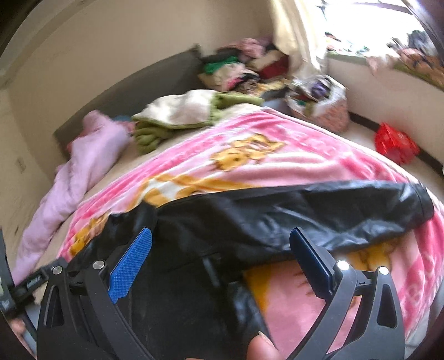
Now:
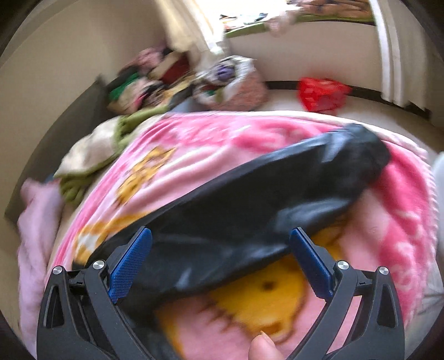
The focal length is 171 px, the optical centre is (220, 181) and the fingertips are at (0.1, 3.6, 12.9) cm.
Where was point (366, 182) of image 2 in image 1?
[415, 224]
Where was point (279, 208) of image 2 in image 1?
[367, 218]
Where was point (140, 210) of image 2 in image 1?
[244, 181]
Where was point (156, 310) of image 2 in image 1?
[245, 270]
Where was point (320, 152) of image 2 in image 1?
[397, 193]
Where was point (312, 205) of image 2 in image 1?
[384, 224]
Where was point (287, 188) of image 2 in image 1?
[374, 207]
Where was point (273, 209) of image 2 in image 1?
[363, 217]
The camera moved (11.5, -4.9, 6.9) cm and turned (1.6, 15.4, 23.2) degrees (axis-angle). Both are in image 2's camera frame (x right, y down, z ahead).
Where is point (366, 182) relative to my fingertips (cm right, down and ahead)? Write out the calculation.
In image 1: (415, 224)
Lens distortion: too large to triangulate
Depth by eye ≈ 13.9 cm
Right of the camera ≈ 16.4 cm
Down from the camera ≈ 0.2 cm
Offset = (right, down, depth) − fingertips = (16.4, 0.2, 13.9) − (0.1, 3.6, 12.9) = (16.3, -3.4, 1.0) cm
Between the fingers? no
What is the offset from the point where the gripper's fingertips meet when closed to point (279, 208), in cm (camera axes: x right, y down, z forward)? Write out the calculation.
In image 1: (367, 218)
Lens distortion: too large to triangulate
Depth by eye ≈ 17.1 cm
Right of the camera ≈ 6.2 cm
Down from the camera ≈ 2.9 cm
Offset = (right, down, depth) − fingertips = (6.2, 2.9, 17.1) − (0.1, 3.6, 12.9) = (6.1, -0.7, 4.2) cm
Between the fingers? no
